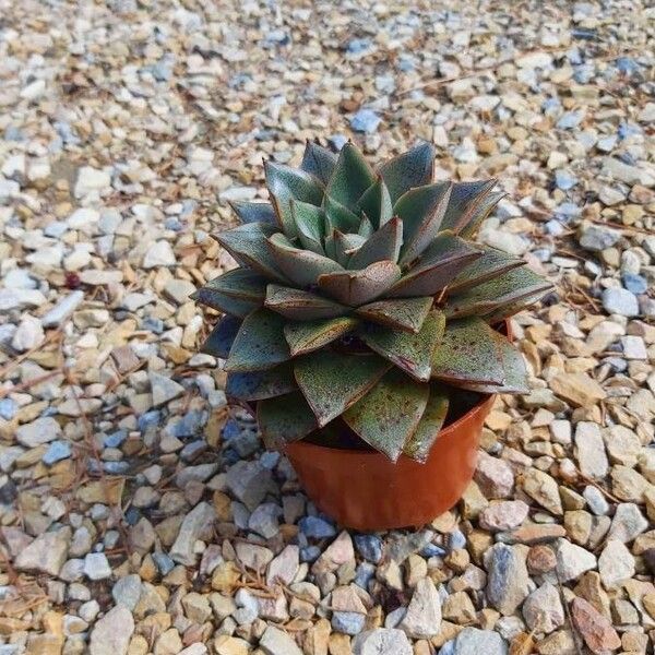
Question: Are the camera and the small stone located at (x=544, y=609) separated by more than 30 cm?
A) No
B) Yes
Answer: B

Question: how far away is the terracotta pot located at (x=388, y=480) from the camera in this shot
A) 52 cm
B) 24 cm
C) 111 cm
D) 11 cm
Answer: A

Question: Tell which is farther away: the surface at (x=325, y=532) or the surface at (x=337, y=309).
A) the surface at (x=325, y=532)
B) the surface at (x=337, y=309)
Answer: A

